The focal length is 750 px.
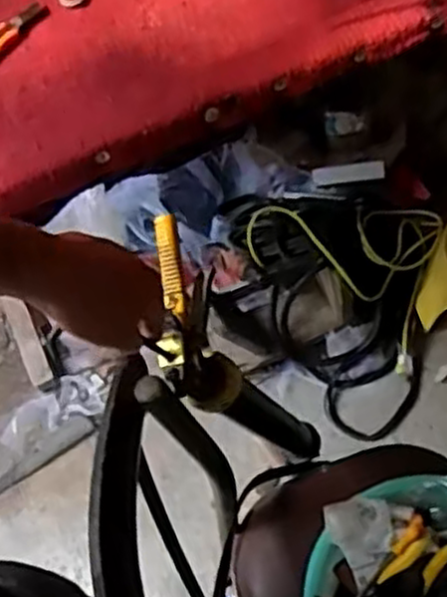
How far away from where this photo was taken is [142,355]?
2.325 ft

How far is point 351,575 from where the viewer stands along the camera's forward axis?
920mm

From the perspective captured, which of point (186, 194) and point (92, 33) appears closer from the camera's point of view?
point (92, 33)

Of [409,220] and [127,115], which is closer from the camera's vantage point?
[127,115]

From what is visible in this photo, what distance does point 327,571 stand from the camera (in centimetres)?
90.5

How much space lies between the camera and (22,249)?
0.514m

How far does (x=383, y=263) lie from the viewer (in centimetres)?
156.6

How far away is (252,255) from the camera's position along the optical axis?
1.611 metres

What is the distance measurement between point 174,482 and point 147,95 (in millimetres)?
842

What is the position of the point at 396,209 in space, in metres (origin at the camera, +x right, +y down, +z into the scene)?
(0.389, -0.195, 1.714)

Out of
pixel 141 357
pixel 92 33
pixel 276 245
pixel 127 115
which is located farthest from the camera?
pixel 276 245

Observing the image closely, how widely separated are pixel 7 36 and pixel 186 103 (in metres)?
0.270

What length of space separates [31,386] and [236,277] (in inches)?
20.37

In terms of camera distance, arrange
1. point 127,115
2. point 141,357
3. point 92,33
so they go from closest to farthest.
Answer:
point 141,357
point 127,115
point 92,33

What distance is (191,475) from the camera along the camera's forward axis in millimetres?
1511

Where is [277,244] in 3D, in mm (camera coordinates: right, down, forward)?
(111, -108, 1570)

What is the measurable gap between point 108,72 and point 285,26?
0.243 meters

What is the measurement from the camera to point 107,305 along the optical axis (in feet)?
1.859

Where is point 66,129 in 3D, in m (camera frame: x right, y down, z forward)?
(-0.191, -0.203, 0.951)

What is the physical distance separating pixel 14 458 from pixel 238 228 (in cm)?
70.1

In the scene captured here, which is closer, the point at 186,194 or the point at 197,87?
the point at 197,87

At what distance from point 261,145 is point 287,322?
1.515ft

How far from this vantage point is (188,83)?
0.965 meters
